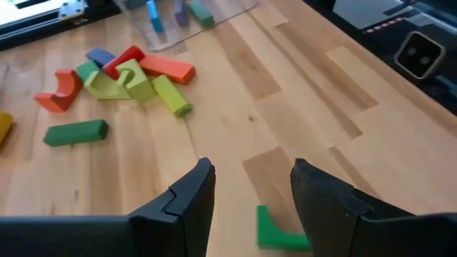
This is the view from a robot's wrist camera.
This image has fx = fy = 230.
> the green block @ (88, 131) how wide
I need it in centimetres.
I'd say 2.7 cm.
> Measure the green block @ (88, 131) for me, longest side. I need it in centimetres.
I'd guess 7.9 cm.
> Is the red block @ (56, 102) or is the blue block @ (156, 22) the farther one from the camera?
The farther one is the blue block.
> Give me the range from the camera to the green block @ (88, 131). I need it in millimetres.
About 287 mm.
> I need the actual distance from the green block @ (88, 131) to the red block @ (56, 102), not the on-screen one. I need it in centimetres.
That's roughly 8.5 cm.
